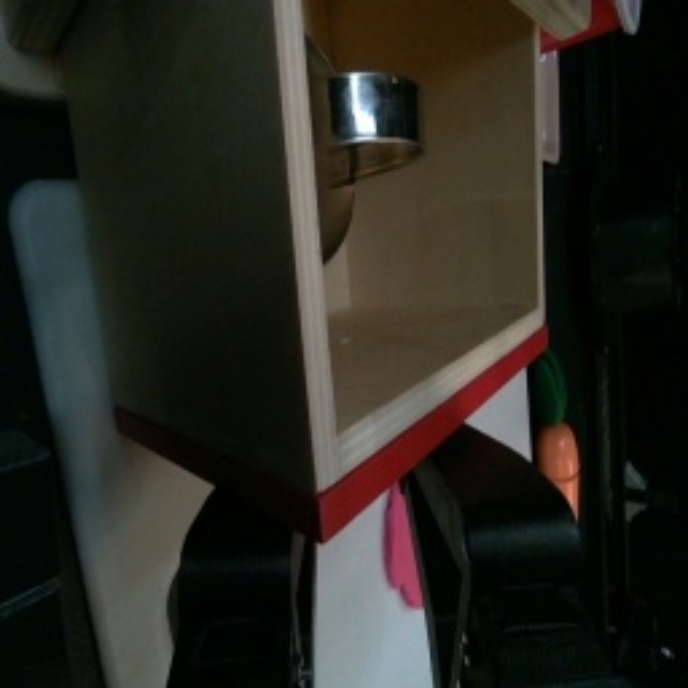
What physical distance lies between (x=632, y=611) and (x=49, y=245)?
2.471 ft

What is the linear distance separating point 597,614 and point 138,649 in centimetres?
62.9

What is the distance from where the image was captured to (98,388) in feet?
0.37

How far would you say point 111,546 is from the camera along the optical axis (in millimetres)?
115

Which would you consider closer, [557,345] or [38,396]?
[38,396]

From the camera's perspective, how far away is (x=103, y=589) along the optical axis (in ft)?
0.37

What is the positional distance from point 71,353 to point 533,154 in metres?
0.13

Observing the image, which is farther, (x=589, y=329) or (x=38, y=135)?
(x=589, y=329)

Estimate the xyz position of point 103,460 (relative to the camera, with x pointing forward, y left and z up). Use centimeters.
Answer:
(11.3, 6.6, -2.3)

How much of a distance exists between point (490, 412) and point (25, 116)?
0.29m

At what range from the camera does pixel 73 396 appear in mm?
108

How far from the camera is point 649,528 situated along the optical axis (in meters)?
0.63

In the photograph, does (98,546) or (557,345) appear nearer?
(98,546)

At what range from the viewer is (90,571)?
11.2 centimetres

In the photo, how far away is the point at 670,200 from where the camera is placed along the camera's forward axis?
43.7 centimetres

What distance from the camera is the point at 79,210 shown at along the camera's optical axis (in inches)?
4.24

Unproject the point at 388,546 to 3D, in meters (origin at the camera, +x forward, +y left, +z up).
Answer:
(0.207, -0.021, -0.073)

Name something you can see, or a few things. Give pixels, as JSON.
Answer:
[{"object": "metal cutter", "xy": [374, 108]}]
